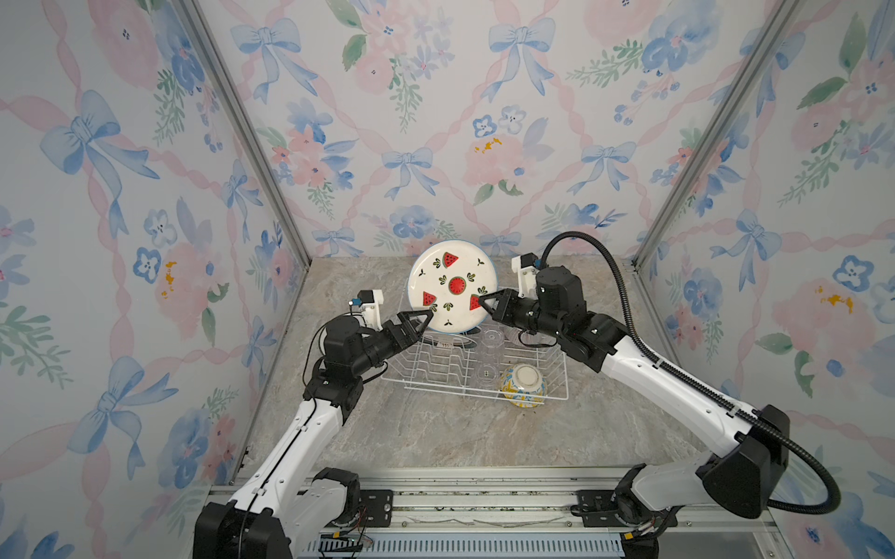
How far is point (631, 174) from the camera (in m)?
1.003
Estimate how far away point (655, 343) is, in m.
1.028
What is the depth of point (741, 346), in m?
0.824
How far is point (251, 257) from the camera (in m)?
0.946
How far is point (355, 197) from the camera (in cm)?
106.8
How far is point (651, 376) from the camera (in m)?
0.481
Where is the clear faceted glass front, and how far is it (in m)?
(491, 357), 0.938 m
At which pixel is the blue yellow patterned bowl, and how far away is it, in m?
(521, 378), 0.871 m
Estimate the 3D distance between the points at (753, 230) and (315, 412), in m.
0.987
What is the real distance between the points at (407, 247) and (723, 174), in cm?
92.3
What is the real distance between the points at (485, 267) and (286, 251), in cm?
74.9
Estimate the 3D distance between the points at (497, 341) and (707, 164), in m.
0.739
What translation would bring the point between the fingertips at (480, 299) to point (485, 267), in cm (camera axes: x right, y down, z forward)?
1.0, -6.7, 0.0
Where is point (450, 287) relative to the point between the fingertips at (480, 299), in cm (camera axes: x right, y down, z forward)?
-6.4, -2.6, 2.2
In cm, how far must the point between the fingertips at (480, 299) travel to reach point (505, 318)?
11.0
